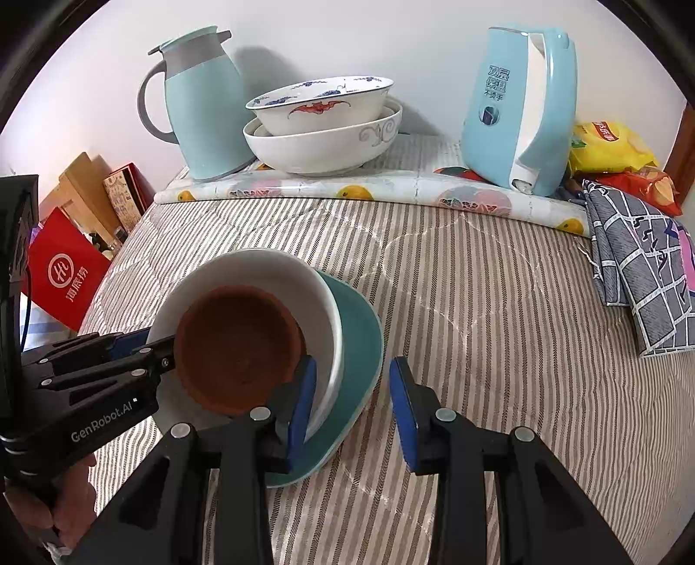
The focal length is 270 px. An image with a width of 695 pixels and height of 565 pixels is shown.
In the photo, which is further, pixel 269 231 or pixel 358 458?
pixel 269 231

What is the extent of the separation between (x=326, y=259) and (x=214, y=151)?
0.832ft

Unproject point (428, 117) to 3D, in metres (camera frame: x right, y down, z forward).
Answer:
(0.118, -0.279, 0.340)

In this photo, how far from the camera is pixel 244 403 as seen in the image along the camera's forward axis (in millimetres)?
122

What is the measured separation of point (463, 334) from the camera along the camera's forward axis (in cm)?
18.9

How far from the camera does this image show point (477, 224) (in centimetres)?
24.5

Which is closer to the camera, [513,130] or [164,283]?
[513,130]

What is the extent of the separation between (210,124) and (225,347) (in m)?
0.32

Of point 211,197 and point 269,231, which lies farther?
point 211,197

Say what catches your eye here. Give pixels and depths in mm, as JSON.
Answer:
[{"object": "blue kettle", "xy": [517, 113], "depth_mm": 183}, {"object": "brown bowl", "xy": [238, 348], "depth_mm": 136}, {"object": "striped quilt", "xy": [478, 313], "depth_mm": 197}, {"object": "teal plate", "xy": [361, 348], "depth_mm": 146}, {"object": "white bowl", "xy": [317, 296], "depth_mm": 137}, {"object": "thermos jug", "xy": [204, 104], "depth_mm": 245}]

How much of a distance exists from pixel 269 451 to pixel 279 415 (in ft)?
0.04

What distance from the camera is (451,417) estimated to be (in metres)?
0.07

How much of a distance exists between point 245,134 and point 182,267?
0.17 metres

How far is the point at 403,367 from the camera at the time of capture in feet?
0.34

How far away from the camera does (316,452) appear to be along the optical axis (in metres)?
0.12

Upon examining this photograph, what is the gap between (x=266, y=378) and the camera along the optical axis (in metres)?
0.13

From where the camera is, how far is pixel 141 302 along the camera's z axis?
23.8 centimetres

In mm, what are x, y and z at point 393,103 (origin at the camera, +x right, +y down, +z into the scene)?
(51, -245, 274)
